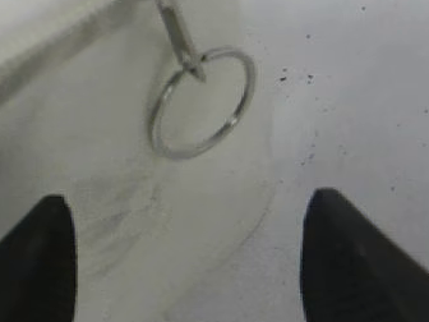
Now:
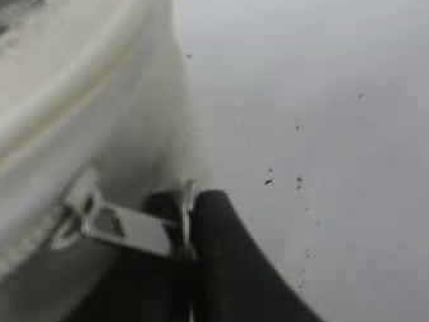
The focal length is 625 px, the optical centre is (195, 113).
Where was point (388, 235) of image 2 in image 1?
[387, 117]
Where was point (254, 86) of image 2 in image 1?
[269, 3]
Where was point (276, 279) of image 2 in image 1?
on the gripper
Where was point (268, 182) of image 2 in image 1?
[283, 79]
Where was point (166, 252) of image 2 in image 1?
on the gripper
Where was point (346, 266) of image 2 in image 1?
[351, 142]
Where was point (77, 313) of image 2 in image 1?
on the gripper
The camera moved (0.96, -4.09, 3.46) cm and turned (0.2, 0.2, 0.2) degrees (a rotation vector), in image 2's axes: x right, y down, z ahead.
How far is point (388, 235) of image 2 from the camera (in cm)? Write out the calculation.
Same point in image 1: (387, 117)
Lens distortion: small
Without the rotation = (387, 117) rotated by (-0.2, -0.2, -0.2) degrees = (385, 119)
Disparity in y = 119 - 235 = -116 px
Pixels from centre = 119 - 113 = 6 px
Depth = (focal length × move down - pixels from centre × move ahead) / disparity = (625 × (-4.09) - 6 × 3.46) / (-116) = (-2556.25 - 20.76) / (-116) = -2577.01 / (-116) = 22.2 cm
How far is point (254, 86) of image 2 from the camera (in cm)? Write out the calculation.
Same point in image 1: (269, 3)
Lens distortion: small
Without the rotation = (269, 3) rotated by (-0.2, -0.2, -0.2) degrees = (266, 5)
Disparity in y = 5 - 86 = -81 px
Pixels from centre = 5 - 113 = -108 px
Depth = (focal length × move down - pixels from centre × move ahead) / disparity = (625 × (-4.09) - (-108) × 3.46) / (-81) = (-2556.25 - (-373.68)) / (-81) = -2182.57 / (-81) = 26.9 cm
